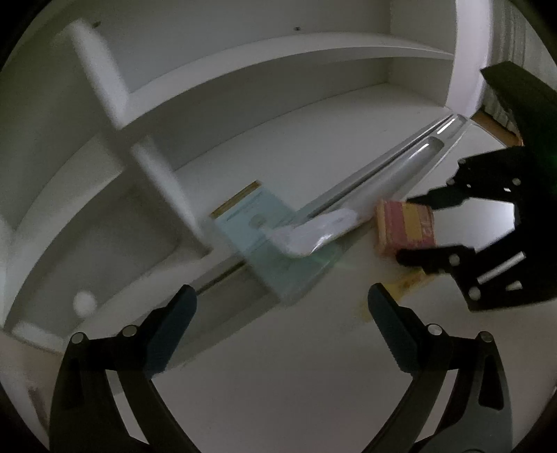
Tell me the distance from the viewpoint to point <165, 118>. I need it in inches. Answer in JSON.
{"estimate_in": 3.4}
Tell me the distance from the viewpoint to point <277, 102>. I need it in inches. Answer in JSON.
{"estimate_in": 10.4}
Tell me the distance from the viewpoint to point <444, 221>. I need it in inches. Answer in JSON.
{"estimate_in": 6.0}
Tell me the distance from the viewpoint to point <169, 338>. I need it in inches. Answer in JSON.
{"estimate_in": 2.9}
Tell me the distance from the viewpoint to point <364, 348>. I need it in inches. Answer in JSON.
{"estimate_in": 4.5}
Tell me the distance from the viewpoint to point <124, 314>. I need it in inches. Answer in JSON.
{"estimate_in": 5.7}
